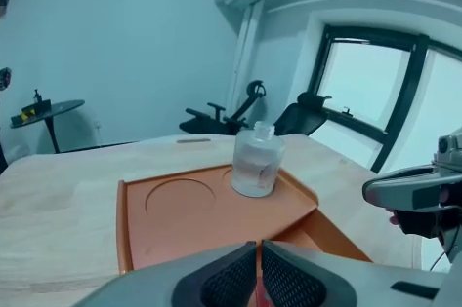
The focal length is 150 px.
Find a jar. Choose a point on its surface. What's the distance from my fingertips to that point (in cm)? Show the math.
Where the fingertips would meet: at (263, 236), depth ~ 11.0 cm
Jar: at (256, 163), depth ~ 17.0 cm
Ahead = object depth - fingertip depth = 17.0 - 11.0 = 6.0 cm
Right of the fingertips ~ -0.4 cm
Down from the fingertips ~ -6.0 cm
Total distance = sqrt(ahead**2 + right**2 + down**2) = sqrt(6.0**2 + (-0.4)**2 + (-6.0)**2) = 8.5 cm
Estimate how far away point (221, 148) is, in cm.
46.9
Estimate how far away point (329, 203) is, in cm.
34.6
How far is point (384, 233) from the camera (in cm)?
28.2
